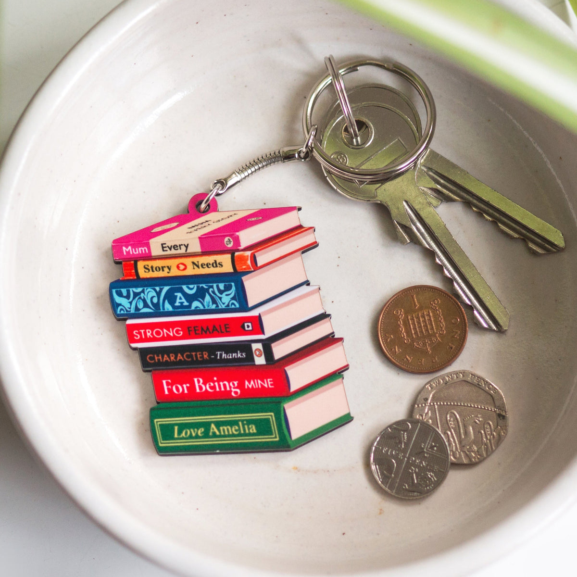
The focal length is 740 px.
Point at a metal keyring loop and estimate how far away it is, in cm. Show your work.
Pixel: (392, 166)
Edges: (316, 158), (429, 91)
Size in pixels = √((429 − 316)² + (158 − 91)²) = 131 px
True size ≈ 2.9 cm
Distance from the camera = focal length × true size ÷ size in pixels = 740 × 2.9 ÷ 131 = 16.4 cm
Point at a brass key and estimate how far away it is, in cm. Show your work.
Pixel: (419, 183)
Edges: (319, 84), (507, 326)
Size in pixels = √((507 − 319)² + (326 − 84)²) = 306 px
True size ≈ 6.9 cm
Distance from the camera = focal length × true size ÷ size in pixels = 740 × 6.9 ÷ 306 = 16.7 cm
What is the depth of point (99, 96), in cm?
16.1
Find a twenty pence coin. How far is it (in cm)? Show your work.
Pixel: (464, 414)
Edges: (432, 380), (495, 447)
Size in pixels = √((495 − 432)² + (447 − 380)²) = 92 px
True size ≈ 2.1 cm
Distance from the camera = focal length × true size ÷ size in pixels = 740 × 2.1 ÷ 92 = 16.9 cm
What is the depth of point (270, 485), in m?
0.166
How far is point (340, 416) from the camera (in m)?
0.165
